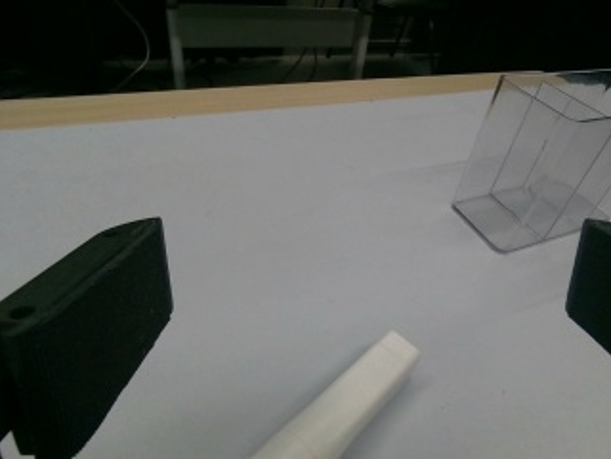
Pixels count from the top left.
d_depth(pixel (222, 123), the white tube at (342, 408)) (mm) ... 206
estimated 3D distance, the white tube at (342, 408) to pixel (592, 373) (mm) ... 147
depth at pixel (20, 278) (mm) ... 232
